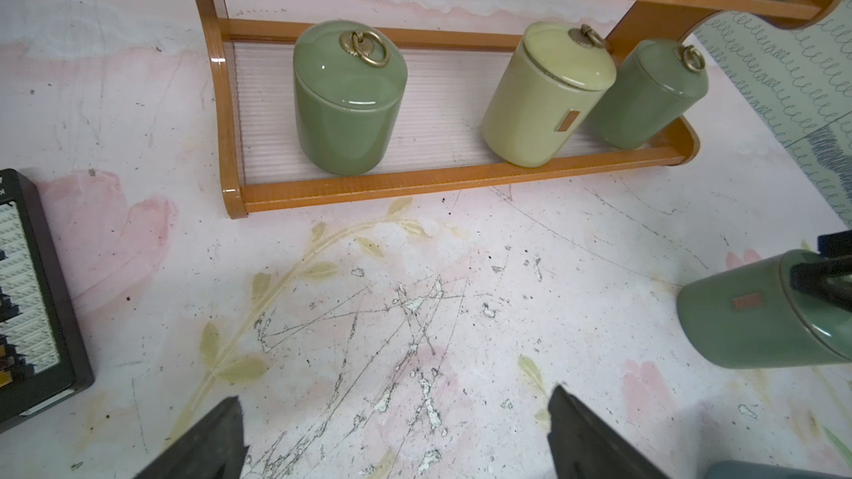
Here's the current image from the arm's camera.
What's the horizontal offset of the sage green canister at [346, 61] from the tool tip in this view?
Left: 1.2 in
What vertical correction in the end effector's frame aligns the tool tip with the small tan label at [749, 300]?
Down: 2.9 in
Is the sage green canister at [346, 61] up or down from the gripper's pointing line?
Up
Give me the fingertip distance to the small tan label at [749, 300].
13.0 in
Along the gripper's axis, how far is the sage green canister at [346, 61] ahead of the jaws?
6.0 in
